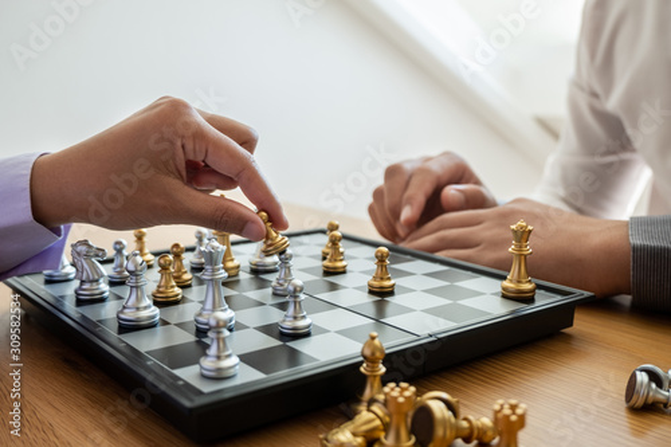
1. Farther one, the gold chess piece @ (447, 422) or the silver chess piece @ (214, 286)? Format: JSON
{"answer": "silver chess piece"}
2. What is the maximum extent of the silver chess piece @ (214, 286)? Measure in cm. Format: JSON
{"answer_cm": 5.4}
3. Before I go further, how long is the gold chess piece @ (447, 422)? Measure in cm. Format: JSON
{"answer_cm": 4.0}
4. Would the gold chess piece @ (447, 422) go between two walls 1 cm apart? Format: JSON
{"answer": false}
